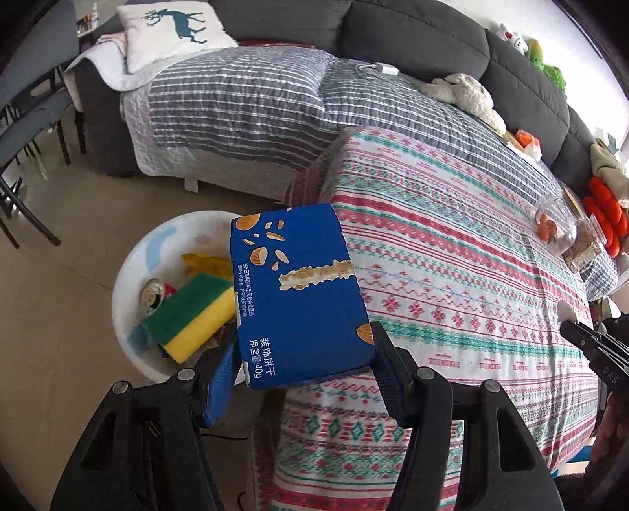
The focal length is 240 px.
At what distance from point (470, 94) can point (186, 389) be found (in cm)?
81.4

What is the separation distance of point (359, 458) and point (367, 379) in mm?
68

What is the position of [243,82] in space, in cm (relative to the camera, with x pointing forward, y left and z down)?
(37.3, 13.1, -36.9)

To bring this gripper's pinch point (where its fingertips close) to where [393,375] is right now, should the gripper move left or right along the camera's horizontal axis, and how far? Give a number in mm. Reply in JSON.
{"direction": "right", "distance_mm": 30}

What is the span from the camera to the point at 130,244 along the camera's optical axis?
0.54 metres

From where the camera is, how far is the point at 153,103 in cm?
38.9

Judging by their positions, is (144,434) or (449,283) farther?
(449,283)

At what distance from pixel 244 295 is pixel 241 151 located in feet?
1.59

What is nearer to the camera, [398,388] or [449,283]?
[398,388]

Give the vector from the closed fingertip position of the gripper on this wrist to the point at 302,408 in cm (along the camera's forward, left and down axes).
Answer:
(3.4, 0.4, 7.7)

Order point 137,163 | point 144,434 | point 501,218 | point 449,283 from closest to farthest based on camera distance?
point 144,434 < point 449,283 < point 501,218 < point 137,163

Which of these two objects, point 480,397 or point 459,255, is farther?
point 459,255

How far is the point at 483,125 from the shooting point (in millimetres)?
458

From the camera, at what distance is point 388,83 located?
465 millimetres

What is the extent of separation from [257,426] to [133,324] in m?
0.23

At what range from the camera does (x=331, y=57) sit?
60.2 centimetres

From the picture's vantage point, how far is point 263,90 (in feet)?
1.25

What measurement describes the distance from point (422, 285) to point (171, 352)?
0.25m

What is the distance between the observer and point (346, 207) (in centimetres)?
27.7

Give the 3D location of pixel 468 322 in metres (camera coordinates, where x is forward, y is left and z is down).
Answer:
(0.217, -0.177, 0.064)

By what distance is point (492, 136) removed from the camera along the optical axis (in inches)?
16.48

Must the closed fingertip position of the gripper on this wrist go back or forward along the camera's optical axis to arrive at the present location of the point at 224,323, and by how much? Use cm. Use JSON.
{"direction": "forward", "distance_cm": 8.0}

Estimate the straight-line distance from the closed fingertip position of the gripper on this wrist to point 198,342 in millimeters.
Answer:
114

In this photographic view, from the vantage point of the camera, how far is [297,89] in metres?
0.38

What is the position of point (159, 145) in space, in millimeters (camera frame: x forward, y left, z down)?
(490, 391, -313)

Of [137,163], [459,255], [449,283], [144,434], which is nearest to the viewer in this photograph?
[144,434]

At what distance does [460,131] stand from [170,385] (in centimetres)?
60.7
